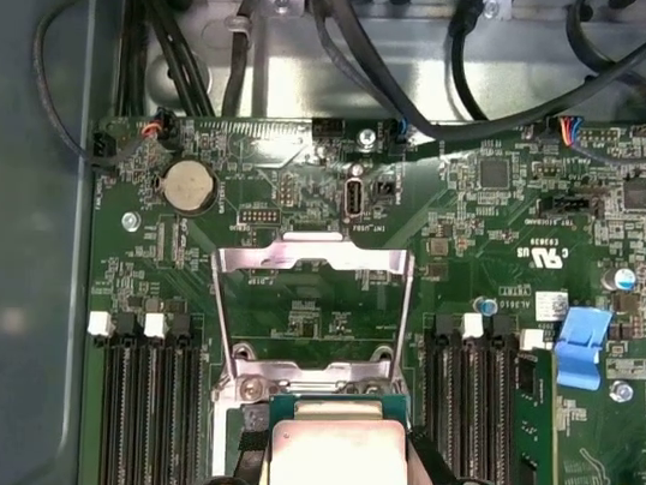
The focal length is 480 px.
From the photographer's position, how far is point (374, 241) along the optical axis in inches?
7.51

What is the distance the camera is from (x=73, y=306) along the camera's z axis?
0.588 feet

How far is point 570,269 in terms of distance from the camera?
191 millimetres

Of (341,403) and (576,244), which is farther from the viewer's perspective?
(576,244)

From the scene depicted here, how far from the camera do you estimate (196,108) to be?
206mm

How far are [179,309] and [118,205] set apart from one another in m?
0.049

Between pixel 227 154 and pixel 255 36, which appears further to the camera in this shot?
pixel 255 36

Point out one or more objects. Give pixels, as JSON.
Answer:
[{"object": "cpu cover", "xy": [315, 253]}]

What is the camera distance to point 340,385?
0.175m

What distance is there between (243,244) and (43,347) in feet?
0.262

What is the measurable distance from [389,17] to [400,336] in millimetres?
141

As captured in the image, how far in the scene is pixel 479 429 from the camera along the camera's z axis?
0.589 ft

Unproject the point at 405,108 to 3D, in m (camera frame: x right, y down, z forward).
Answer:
(0.028, -0.046, 0.164)

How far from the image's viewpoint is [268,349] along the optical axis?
185 millimetres

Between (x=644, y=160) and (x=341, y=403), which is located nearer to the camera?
(x=341, y=403)

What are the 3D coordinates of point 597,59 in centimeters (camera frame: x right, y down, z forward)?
(10.6, -7.0, 18.6)

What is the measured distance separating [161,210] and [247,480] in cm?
11.4

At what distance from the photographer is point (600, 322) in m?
0.180
